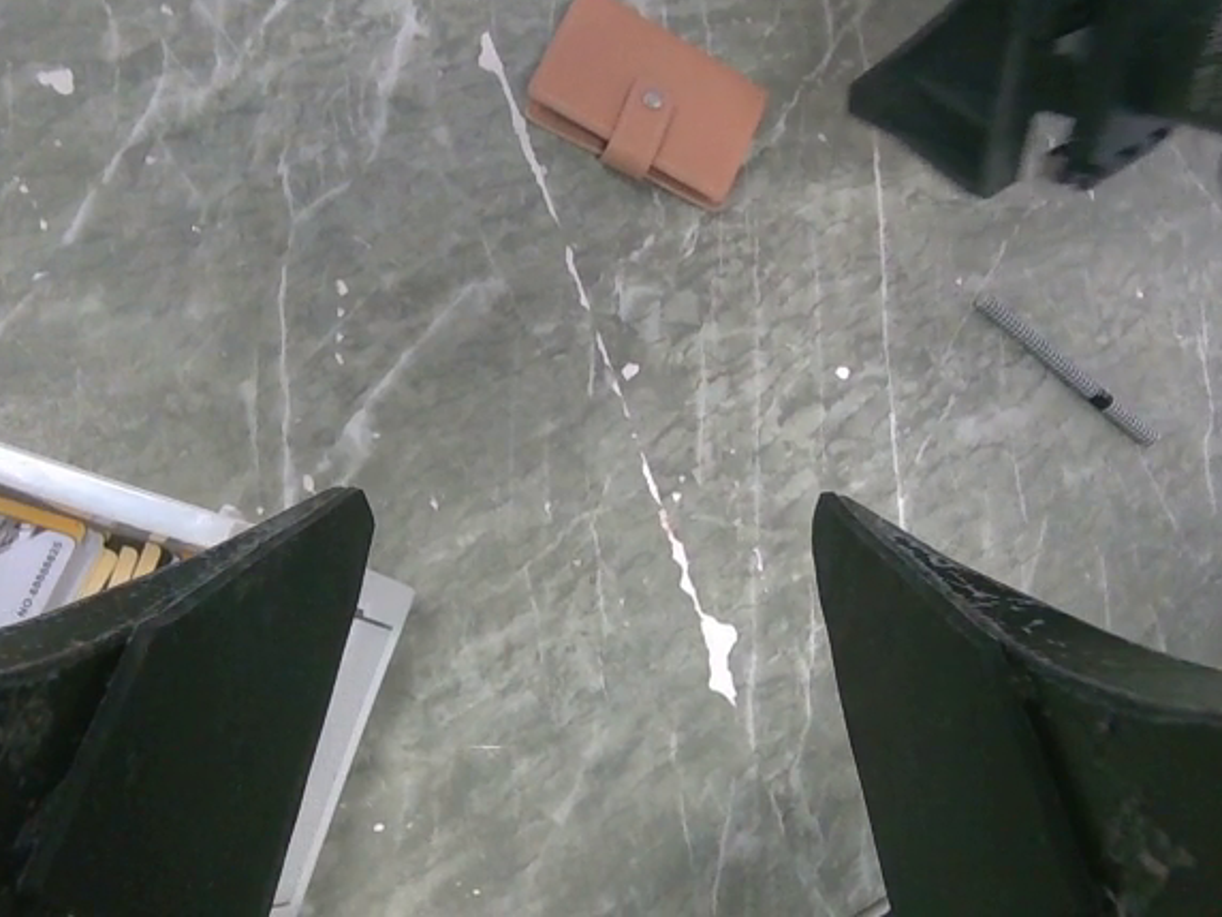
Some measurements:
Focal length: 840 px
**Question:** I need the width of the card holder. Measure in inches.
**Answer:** 4.1 inches

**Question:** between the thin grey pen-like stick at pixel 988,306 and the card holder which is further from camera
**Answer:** the thin grey pen-like stick

